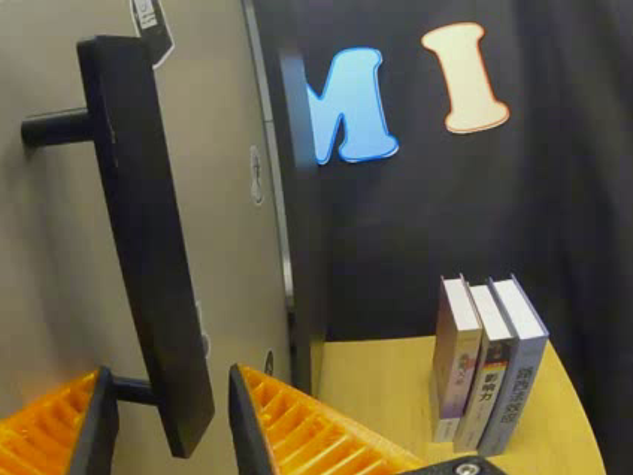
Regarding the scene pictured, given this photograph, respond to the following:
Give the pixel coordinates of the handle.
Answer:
(148,233)

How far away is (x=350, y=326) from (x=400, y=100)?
0.62m

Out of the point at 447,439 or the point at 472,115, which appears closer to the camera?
the point at 447,439

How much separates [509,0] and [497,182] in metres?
0.48

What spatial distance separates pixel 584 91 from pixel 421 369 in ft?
2.40

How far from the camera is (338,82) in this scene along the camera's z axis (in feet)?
3.38

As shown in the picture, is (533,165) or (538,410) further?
(533,165)

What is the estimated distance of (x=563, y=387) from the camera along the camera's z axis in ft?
2.22

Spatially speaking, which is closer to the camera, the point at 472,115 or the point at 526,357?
the point at 526,357

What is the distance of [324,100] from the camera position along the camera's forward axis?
3.430ft

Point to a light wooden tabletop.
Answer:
(554,472)

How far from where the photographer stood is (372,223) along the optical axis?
113.1cm

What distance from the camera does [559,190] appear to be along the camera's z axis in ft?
3.48

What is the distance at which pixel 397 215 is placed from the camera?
1.12 m

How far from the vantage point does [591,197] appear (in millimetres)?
983

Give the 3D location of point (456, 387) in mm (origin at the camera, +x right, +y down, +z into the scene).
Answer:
(178, 210, 559)

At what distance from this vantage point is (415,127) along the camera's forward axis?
3.458ft

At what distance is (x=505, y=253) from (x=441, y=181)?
266mm

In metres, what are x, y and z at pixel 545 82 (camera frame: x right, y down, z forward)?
(0.557, -0.369, 1.005)
